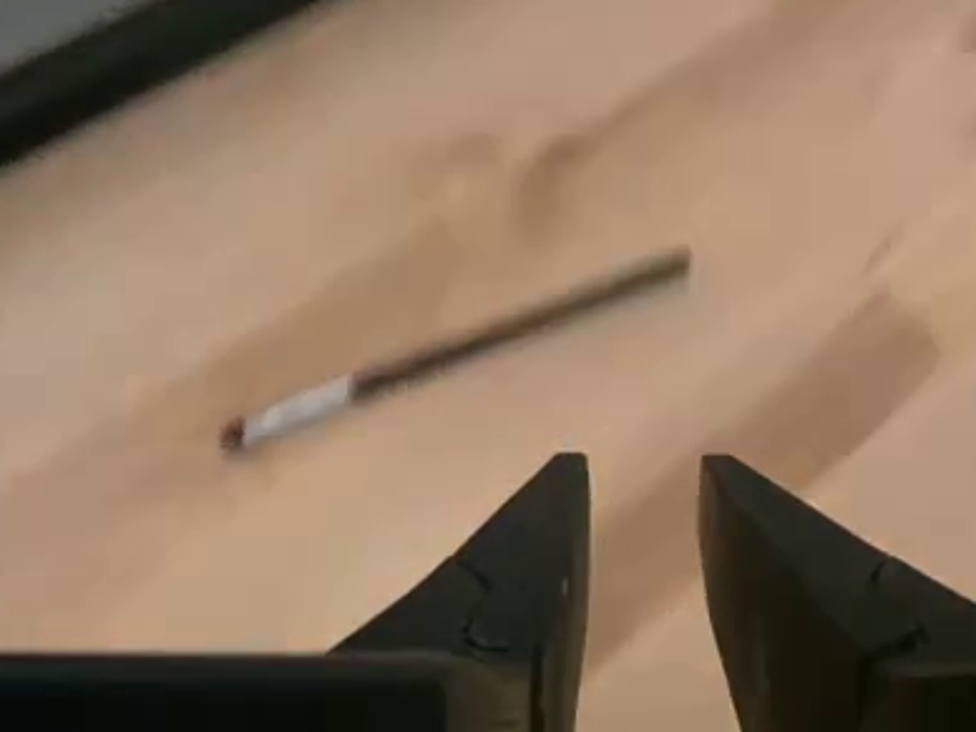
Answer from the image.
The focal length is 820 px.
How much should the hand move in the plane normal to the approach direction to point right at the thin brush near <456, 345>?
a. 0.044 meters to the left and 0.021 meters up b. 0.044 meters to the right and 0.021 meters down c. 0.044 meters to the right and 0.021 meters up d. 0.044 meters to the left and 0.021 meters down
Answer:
d
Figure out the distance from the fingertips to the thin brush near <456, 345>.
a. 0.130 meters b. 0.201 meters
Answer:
a
